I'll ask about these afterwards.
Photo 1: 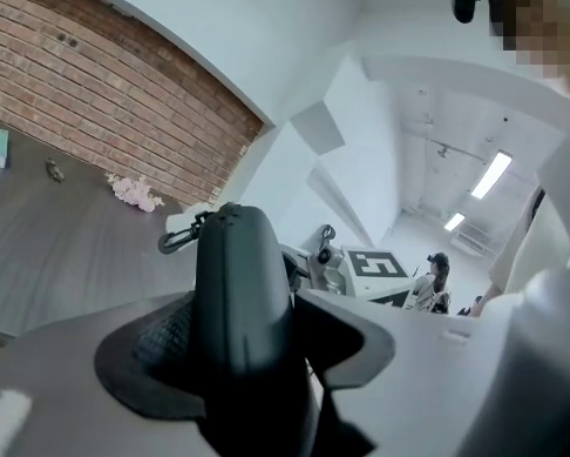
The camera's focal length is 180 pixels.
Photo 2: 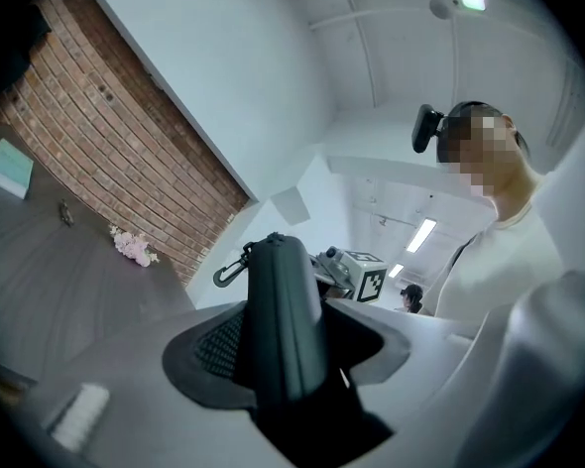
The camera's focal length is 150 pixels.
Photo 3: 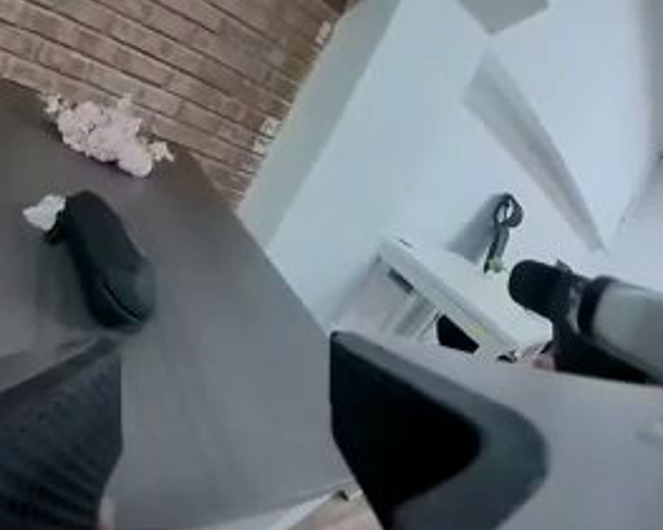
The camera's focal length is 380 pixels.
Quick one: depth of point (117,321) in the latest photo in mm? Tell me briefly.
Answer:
Depth: 292 millimeters.
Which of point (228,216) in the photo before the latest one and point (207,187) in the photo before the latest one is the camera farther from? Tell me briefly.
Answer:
Point (228,216) in the photo before the latest one.
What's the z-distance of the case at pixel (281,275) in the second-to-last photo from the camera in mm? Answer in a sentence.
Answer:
It's 106 millimeters away.
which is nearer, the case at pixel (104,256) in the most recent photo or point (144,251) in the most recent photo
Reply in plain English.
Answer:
Going with the case at pixel (104,256) in the most recent photo.
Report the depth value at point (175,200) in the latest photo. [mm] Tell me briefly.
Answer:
Close to 586 millimeters.
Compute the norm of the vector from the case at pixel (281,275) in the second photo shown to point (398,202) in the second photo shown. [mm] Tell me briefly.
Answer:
About 3141 millimeters, straight-line.
